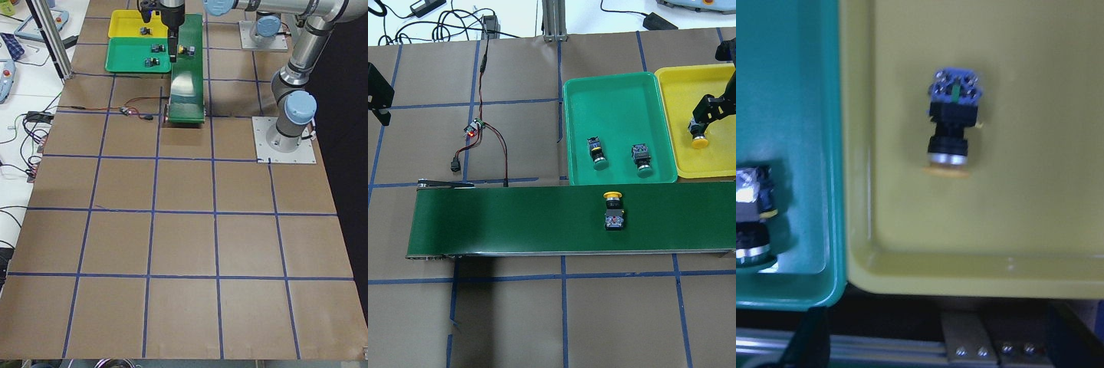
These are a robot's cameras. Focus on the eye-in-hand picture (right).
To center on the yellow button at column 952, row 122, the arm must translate right.
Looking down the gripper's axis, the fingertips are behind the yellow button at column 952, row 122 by 0.09 m.
